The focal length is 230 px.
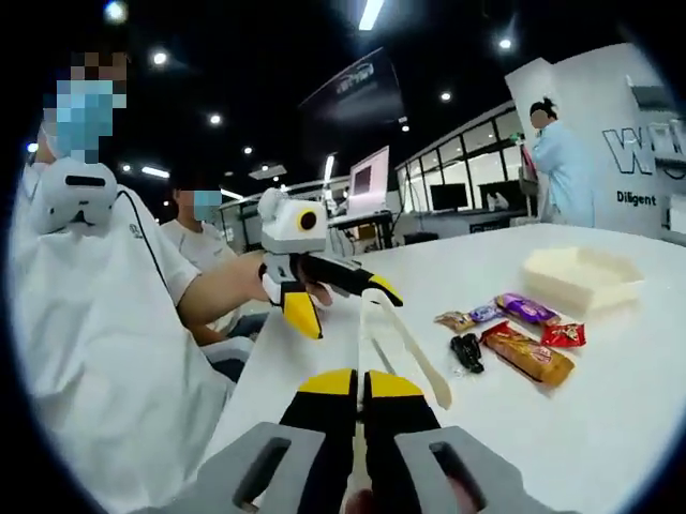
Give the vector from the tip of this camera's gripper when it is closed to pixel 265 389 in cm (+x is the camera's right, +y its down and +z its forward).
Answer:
(-8.8, 4.7, 3.1)

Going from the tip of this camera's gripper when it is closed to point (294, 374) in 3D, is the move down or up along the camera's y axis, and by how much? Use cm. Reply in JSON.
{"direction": "down", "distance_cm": 3.9}

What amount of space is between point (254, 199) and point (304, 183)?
1.260 m

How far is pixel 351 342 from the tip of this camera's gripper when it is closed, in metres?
0.098

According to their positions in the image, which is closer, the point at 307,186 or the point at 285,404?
the point at 285,404

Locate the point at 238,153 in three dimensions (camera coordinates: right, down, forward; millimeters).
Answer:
(-2182, -2103, 3384)

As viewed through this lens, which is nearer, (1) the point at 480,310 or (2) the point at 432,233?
(1) the point at 480,310

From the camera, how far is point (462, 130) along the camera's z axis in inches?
131.37

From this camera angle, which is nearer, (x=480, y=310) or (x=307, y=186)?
(x=480, y=310)

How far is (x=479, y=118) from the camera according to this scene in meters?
2.807

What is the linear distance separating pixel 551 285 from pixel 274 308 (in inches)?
15.84

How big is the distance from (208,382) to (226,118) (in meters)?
3.410

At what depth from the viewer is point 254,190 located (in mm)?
4718

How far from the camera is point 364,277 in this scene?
0.835 feet

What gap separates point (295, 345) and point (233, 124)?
3.579 m

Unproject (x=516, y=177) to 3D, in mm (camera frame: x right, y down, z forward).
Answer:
(2593, -1469, 2800)

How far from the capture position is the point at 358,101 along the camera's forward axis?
69.4 centimetres

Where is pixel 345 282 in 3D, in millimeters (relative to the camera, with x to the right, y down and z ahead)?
(-13, 17, 263)

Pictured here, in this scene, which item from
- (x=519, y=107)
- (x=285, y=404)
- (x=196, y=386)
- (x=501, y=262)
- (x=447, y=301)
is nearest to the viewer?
(x=285, y=404)

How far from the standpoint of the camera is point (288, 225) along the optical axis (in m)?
0.235

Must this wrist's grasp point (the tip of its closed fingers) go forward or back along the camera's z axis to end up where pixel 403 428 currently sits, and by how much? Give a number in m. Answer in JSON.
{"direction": "back", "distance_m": 0.070}

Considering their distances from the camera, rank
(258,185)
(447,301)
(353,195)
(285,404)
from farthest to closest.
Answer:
(258,185) > (353,195) > (447,301) > (285,404)

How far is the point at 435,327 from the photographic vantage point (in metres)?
0.218

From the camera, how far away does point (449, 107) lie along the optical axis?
3.029 metres

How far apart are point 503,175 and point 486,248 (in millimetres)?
3659

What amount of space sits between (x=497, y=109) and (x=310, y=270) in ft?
13.143

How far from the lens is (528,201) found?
7.256ft
